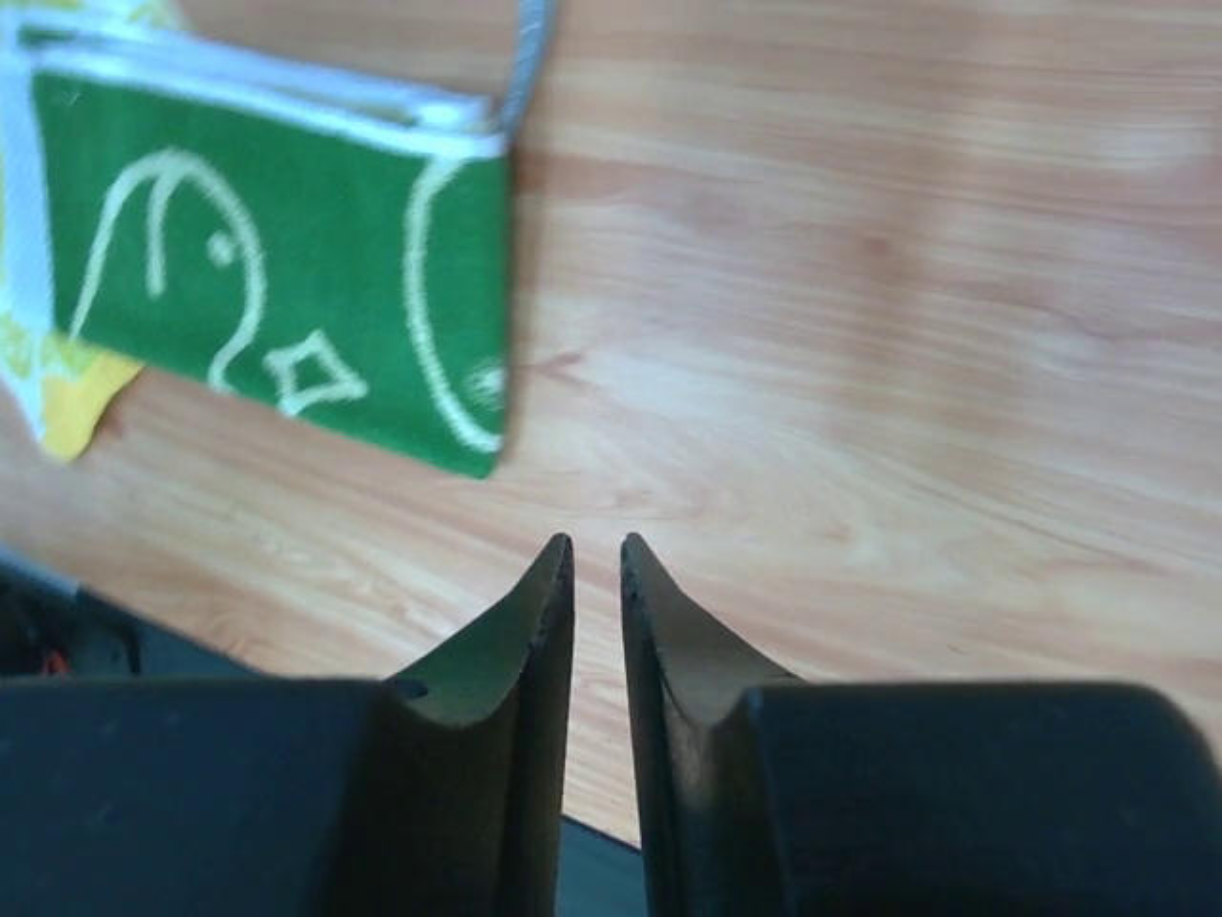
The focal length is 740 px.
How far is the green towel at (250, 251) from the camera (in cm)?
28.1
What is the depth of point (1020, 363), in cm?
20.2
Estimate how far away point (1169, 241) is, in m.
0.180
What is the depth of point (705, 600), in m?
0.266
